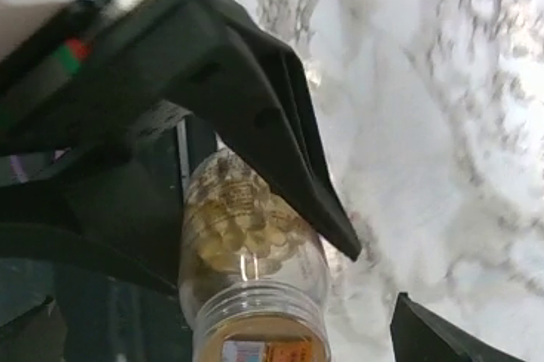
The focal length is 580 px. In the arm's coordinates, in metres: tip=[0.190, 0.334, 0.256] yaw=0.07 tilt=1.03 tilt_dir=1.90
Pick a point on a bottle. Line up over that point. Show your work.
Bottle: at (250, 268)
Where the gripper would land: (239, 313)
Error right in the picture ≈ -0.003 m
Error up in the picture ≈ 0.013 m
Picture right, in the arm's axes = (cos(yaw), sin(yaw)) = (cos(0.07), sin(0.07)) = (0.998, 0.070)
Picture up, in the arm's axes = (-sin(yaw), cos(yaw)) = (-0.070, 0.998)
Move = error right · picture right + error up · picture up = -0.003 · (0.998, 0.070) + 0.013 · (-0.070, 0.998) = (-0.004, 0.013) m
New position = tip + move = (0.190, 0.334) + (-0.004, 0.013) = (0.186, 0.347) m
Distance to move = √((-0.004)² + 0.013²) = 0.014 m
Lined up already (within 0.02 m)? 0.014 < 0.02, so yes
